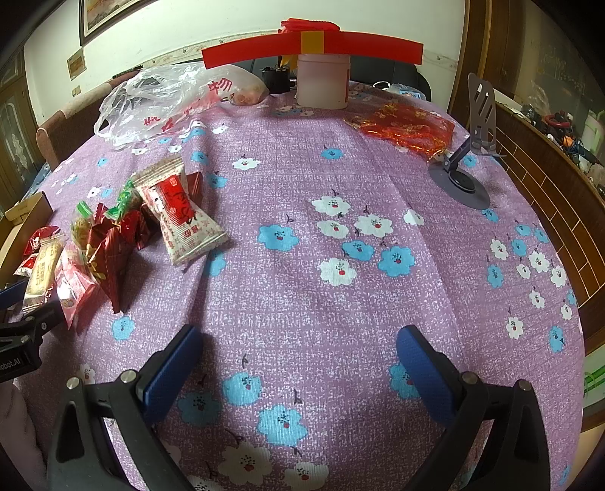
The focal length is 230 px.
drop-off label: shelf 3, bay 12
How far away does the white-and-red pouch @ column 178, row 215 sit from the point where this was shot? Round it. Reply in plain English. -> I'd say 0.13 m.
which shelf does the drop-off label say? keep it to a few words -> shelf 3
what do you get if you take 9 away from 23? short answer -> 14
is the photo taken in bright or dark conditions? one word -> bright
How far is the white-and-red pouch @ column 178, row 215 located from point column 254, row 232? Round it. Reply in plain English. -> Looks like 0.05 m.
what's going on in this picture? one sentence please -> a gripper is held over a table with a purple flowered cloth, with wrapped snacks on the left and a plastic bag, a white container and a dark stand further back.
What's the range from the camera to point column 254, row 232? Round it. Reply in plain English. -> It's about 0.16 m away.
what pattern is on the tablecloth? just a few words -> blue and white flowers
